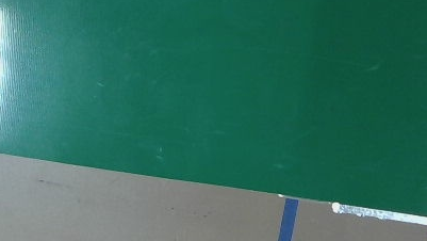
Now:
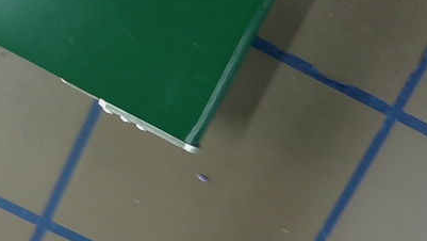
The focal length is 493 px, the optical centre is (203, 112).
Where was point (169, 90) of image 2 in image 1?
[413, 166]
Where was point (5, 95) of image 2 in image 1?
[186, 217]
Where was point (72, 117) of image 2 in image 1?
[268, 217]
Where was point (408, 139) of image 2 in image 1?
out of view
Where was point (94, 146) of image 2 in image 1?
out of view
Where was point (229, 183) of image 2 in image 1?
out of view
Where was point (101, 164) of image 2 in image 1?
out of view
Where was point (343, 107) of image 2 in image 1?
out of view
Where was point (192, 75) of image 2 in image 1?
out of view
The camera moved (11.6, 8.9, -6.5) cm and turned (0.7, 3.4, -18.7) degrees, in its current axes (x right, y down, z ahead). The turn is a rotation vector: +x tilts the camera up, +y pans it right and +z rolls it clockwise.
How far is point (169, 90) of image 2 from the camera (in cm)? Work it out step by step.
Match in image 1: (413, 166)
Lens distortion: small
Without the rotation = (413, 166) rotated by (-0.7, -3.4, 18.7) degrees = (352, 229)
Parallax in x = 352 - 169 = 183 px
Pixels from centre = 352 - 203 = 149 px
Depth = (focal length * move right - pixels from centre * move ahead) / parallax = (493 * 11.6 - 149 * (-6.5)) / 183 = (5718.8 - (-968.5)) / 183 = 6687.3 / 183 = 36.5 cm
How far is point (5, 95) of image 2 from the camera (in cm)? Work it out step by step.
Match in image 1: (186, 217)
Lens distortion: small
Without the rotation = (186, 217) rotated by (-0.7, -3.4, 18.7) degrees = (123, 208)
Parallax in x = 123 - 5 = 118 px
Pixels from centre = 123 - 203 = -80 px
Depth = (focal length * move right - pixels from centre * move ahead) / parallax = (493 * 11.6 - (-80) * (-6.5)) / 118 = (5718.8 - 520) / 118 = 5198.8 / 118 = 44.1 cm
